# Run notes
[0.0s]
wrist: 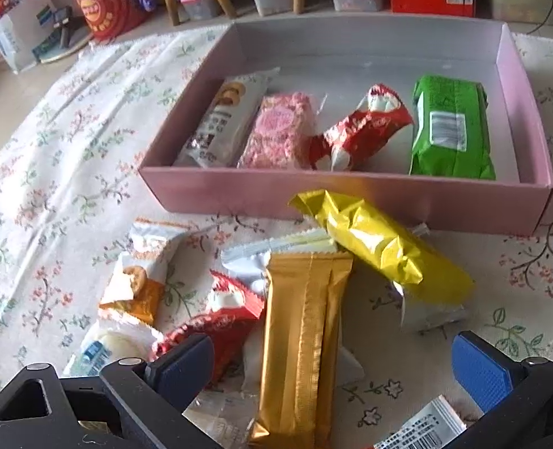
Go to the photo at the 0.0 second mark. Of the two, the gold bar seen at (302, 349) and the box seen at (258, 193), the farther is the box.
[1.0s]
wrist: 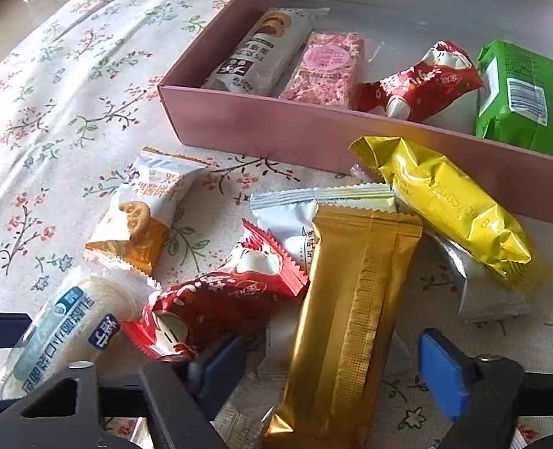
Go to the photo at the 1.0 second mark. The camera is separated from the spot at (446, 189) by 138 mm.
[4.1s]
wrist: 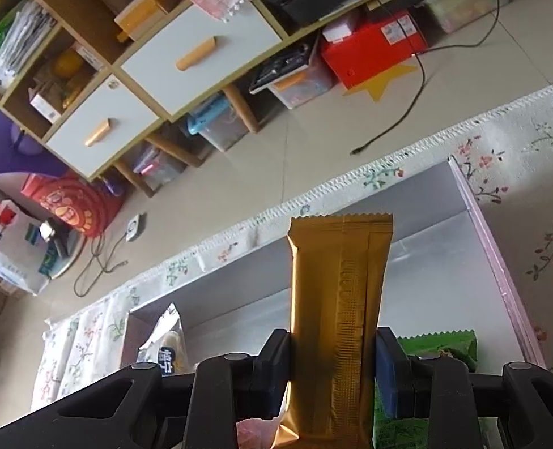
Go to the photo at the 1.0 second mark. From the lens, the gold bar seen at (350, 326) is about 144 mm away.
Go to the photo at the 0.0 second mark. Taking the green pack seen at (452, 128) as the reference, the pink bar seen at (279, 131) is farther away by 51 mm.
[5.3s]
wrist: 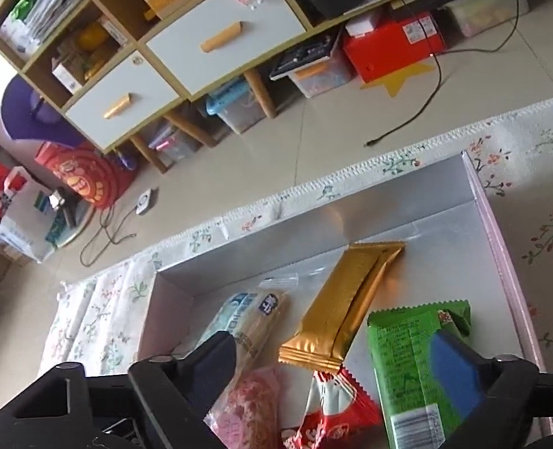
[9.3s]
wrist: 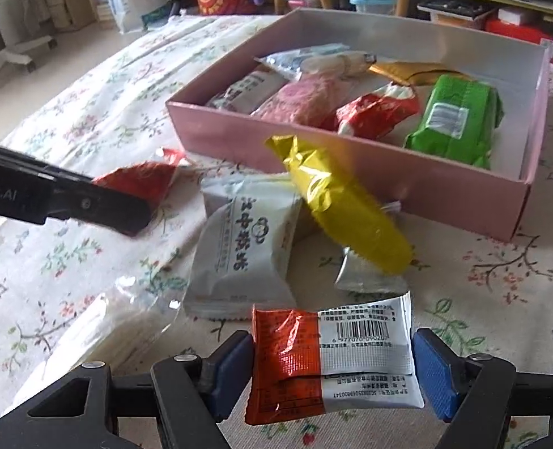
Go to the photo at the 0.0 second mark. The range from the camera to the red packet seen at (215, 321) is 195 mm.
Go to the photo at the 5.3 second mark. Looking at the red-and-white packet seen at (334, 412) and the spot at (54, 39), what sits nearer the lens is the red-and-white packet seen at (334, 412).
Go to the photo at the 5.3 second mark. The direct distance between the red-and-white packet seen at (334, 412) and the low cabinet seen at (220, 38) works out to 926 mm.
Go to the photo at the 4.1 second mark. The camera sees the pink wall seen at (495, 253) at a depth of 155 mm.
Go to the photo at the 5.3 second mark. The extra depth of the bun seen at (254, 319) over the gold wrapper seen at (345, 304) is 37 mm.
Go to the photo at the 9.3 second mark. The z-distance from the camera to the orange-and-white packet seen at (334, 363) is 124 mm.
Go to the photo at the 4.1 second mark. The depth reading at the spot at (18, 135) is 1161 mm.
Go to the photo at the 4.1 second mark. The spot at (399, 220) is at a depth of 231 mm.
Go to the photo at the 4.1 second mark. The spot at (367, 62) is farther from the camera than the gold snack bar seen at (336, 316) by 789 mm.
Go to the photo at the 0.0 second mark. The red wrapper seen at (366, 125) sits 254 mm from the camera.
